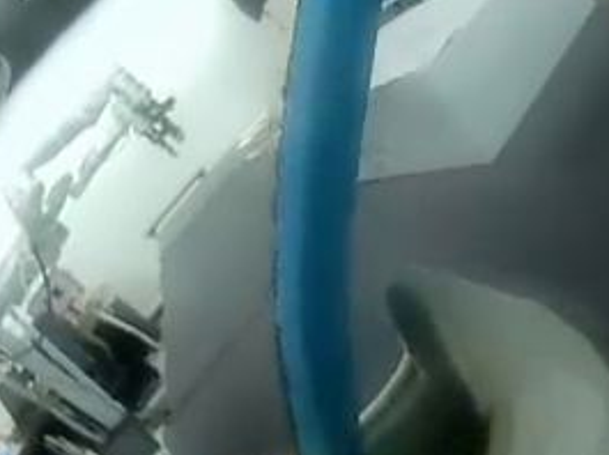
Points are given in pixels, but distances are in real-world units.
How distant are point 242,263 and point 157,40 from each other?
421.7 cm

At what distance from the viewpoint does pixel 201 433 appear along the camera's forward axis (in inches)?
17.59

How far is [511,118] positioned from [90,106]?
1478mm

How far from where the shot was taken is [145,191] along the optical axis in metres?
4.318

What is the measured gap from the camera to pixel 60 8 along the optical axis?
390.8 cm

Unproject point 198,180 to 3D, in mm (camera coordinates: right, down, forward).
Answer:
(-993, -455, 4503)

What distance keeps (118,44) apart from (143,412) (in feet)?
11.425

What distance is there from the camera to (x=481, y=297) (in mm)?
123

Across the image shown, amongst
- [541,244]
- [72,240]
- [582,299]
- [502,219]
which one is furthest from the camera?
[72,240]

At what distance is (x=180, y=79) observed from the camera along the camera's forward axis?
4.396 meters

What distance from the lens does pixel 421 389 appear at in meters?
0.139

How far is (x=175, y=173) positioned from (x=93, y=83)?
294.0 centimetres

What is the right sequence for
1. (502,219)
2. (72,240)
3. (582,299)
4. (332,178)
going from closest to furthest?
1. (332,178)
2. (582,299)
3. (502,219)
4. (72,240)

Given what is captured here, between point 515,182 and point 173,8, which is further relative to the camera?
point 173,8

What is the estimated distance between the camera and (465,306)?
12.3 cm

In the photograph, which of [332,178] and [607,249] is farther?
[607,249]

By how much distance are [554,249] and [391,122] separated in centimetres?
22.9

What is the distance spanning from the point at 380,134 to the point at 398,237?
0.396ft

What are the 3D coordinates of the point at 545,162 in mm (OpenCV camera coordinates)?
(174, -52, 322)

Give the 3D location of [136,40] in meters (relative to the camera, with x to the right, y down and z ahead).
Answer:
(-1.597, -1.824, 4.227)

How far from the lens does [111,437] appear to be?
174.3 centimetres

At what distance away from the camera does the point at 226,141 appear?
181.43 inches

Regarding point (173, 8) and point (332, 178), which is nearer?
point (332, 178)
